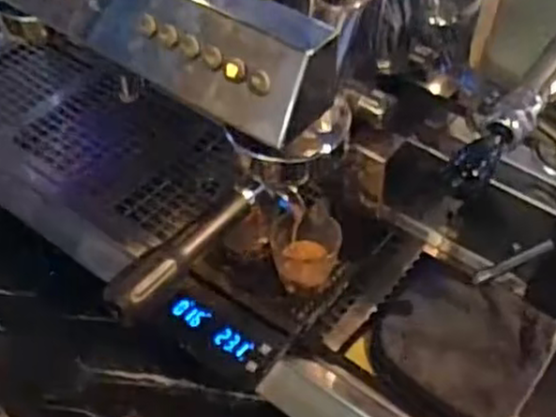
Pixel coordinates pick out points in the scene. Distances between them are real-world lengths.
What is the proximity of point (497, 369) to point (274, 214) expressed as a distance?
0.716 feet

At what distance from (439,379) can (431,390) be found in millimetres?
10

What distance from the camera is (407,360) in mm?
597

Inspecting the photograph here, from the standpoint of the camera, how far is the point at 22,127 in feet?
2.668

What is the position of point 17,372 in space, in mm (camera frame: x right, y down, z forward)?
(-275, 173, 793)

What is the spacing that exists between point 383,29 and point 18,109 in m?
0.473

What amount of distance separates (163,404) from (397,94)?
390 millimetres

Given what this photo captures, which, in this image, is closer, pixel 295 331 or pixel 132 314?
pixel 295 331

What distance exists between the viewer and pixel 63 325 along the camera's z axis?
80.2cm

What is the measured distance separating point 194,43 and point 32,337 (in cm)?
45.3

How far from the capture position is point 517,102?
1.409 feet

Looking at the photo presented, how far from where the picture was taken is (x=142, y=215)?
28.86 inches

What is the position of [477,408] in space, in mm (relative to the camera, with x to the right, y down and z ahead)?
(154, 153, 566)

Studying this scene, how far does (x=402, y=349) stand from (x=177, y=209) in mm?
262

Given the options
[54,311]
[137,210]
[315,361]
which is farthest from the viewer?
[54,311]

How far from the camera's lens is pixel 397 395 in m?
0.591

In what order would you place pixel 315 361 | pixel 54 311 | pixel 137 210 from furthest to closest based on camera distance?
pixel 54 311 → pixel 137 210 → pixel 315 361

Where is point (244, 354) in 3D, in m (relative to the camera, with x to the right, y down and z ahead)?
(-0.027, 0.117, 0.597)

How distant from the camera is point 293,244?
24.12 inches

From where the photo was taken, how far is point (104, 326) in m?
0.789

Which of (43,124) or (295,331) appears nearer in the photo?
(295,331)

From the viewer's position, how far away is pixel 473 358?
0.590 m

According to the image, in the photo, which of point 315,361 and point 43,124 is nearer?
point 315,361
